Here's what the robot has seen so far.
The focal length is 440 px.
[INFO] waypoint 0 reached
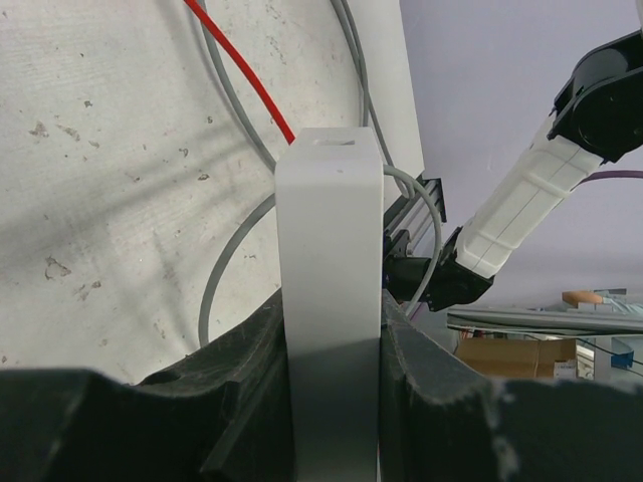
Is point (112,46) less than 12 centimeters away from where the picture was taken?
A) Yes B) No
B

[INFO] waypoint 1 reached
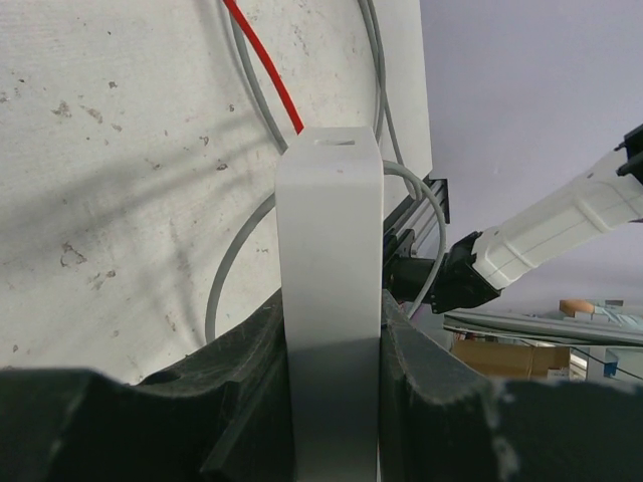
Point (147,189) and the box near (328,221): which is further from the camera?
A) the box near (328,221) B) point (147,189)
B

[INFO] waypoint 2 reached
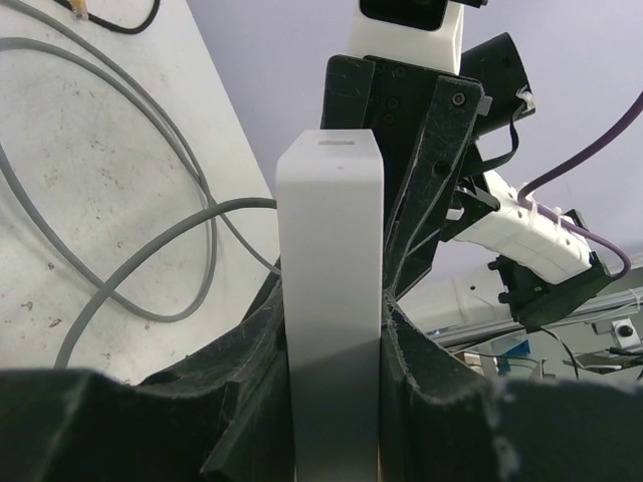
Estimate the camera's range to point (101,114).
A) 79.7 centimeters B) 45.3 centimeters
B

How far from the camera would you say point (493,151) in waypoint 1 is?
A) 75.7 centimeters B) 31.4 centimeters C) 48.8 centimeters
A

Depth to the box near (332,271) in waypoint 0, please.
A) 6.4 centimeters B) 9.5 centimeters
B

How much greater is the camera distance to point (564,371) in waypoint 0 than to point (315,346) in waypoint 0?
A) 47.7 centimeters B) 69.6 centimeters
B

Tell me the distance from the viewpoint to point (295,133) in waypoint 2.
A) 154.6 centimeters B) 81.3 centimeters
B

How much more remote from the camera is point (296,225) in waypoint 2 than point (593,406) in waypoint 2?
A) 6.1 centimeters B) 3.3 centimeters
A

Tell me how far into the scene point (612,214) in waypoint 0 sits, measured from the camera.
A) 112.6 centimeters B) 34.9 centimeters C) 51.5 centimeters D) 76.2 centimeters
D

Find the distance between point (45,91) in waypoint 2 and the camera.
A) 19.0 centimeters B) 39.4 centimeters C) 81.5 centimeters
B

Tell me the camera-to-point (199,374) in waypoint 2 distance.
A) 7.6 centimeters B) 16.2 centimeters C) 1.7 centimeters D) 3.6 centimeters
A

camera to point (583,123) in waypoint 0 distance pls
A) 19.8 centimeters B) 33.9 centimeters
B

